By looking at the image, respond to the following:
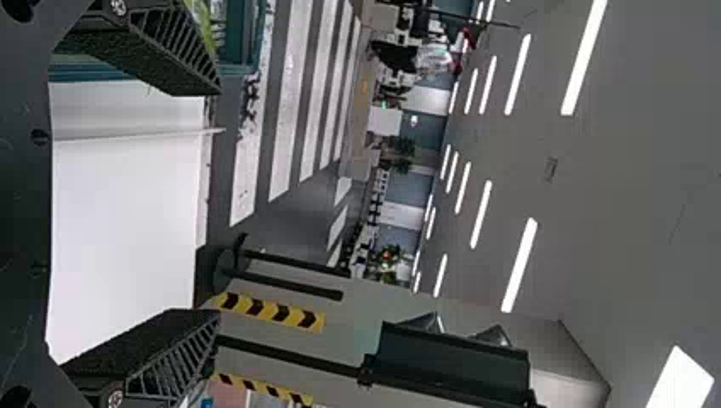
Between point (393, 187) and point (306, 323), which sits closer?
point (306, 323)

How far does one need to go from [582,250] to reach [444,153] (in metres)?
10.771

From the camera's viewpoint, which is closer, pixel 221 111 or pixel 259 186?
pixel 221 111

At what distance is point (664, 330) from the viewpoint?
2017 millimetres

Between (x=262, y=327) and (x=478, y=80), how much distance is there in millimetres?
8764

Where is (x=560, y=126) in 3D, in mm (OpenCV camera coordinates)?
(2158, -820, 3966)

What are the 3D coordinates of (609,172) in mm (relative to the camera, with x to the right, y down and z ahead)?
(1942, -233, 2855)

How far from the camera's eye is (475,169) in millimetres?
7802

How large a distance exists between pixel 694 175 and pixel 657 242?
43.0 centimetres

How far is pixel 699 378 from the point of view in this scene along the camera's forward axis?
1.742m

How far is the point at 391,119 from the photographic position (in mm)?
8782

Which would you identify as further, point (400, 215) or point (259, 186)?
point (400, 215)

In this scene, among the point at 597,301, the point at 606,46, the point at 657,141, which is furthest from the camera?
the point at 606,46

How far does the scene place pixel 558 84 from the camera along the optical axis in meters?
4.255

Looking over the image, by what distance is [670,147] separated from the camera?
7.393 ft

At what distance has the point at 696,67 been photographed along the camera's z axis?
2.176 metres

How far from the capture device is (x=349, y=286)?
10.178ft

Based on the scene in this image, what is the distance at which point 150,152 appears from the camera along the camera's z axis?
0.527 metres

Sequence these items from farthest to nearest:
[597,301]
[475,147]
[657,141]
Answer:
[475,147], [597,301], [657,141]

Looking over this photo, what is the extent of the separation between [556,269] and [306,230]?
10.058ft

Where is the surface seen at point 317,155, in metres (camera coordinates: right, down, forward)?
(-0.567, -0.610, 4.815)

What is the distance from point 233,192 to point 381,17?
15.800ft

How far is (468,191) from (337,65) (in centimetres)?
431.2
